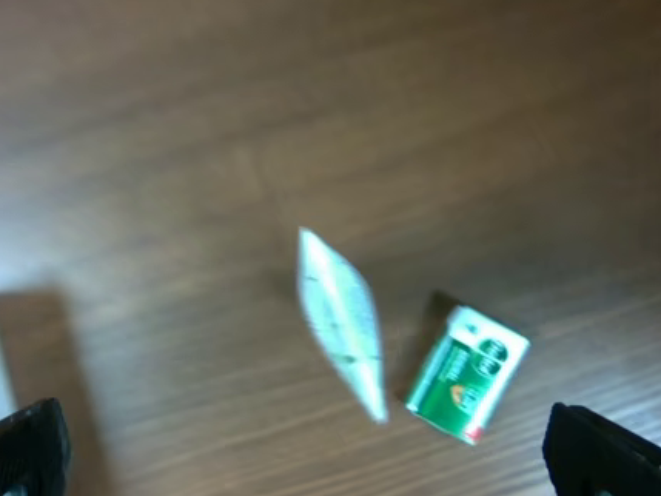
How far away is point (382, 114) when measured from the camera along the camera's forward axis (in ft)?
1.322

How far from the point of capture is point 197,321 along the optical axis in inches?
15.49

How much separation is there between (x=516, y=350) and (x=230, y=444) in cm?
22.9

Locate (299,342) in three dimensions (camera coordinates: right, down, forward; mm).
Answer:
(-25, 74, 393)

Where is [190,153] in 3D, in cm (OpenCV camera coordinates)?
(-11.4, -7.7, 40.1)

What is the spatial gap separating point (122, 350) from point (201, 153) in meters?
0.169

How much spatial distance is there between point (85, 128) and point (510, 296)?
0.368m

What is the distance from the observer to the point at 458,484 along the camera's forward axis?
0.388 m

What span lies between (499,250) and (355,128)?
5.91 inches

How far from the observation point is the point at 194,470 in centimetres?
38.8

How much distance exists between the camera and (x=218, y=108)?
0.403 metres

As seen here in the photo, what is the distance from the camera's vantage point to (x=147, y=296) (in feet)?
1.294

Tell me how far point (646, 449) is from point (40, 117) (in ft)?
1.496

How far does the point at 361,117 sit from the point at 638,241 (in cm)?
24.0

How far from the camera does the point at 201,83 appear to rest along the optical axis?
15.91 inches

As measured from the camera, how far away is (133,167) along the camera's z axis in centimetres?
40.0

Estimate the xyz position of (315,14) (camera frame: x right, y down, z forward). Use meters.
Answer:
(-0.013, -0.192, 0.407)

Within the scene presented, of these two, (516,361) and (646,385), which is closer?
(516,361)

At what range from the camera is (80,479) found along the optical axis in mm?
387

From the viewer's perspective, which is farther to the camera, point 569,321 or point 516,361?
point 569,321
